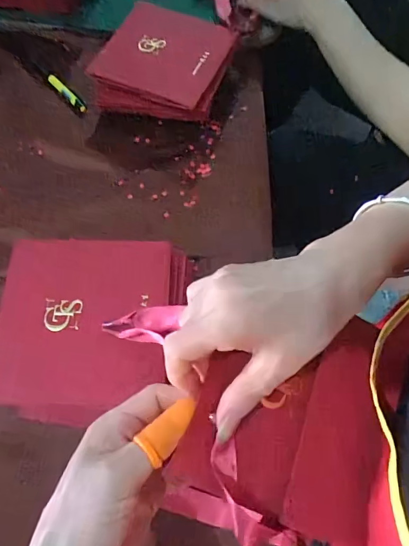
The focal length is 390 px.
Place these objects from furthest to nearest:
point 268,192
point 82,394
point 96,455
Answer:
1. point 268,192
2. point 82,394
3. point 96,455

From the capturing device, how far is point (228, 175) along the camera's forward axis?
45.4 cm

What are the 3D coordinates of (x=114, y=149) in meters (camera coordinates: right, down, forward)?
(-0.106, -0.145, 0.460)

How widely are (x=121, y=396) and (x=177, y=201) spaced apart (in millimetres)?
223

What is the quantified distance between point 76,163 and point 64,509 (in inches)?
14.80

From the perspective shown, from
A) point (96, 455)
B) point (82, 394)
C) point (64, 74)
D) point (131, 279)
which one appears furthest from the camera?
point (64, 74)

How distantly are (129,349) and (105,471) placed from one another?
12.0 cm

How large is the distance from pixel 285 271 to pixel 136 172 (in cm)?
28.5

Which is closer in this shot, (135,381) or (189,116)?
(135,381)

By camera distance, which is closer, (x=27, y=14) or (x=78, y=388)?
(x=78, y=388)

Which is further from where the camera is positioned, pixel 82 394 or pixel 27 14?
pixel 27 14

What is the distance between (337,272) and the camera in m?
0.219

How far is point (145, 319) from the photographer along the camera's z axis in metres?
0.311

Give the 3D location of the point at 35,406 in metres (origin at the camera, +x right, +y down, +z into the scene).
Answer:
(-0.129, 0.101, 0.297)

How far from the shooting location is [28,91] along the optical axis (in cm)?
49.9

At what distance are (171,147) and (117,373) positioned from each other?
28.0 centimetres

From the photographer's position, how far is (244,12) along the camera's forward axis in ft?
1.735

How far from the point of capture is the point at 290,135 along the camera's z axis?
0.558m

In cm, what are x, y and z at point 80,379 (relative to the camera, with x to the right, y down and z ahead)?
(-9.7, 8.3, 30.4)

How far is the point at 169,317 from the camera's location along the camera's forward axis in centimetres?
30.4

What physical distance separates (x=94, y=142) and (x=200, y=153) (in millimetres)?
127

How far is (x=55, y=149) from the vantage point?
1.527 ft

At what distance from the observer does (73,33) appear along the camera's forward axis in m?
0.524
